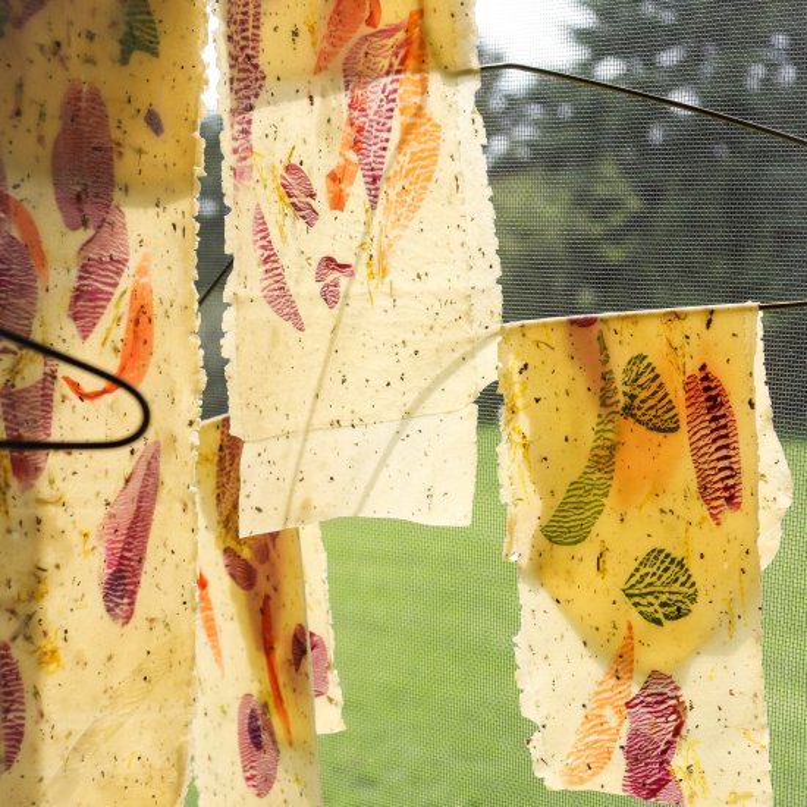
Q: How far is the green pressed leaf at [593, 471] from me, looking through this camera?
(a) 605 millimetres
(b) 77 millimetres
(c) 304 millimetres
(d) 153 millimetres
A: a
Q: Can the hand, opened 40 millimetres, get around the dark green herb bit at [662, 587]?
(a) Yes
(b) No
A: a
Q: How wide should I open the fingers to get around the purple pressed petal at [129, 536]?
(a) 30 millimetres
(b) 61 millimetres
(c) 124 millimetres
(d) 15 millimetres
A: d
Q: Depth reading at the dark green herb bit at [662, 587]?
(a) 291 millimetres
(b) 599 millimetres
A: b
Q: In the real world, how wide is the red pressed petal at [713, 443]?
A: 16 millimetres
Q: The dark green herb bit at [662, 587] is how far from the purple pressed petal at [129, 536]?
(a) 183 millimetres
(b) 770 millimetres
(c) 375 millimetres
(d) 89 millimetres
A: a
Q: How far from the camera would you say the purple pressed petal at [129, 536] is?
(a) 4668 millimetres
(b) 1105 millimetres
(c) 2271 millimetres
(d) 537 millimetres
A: d
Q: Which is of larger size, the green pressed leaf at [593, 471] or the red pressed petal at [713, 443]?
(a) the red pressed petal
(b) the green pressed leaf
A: b
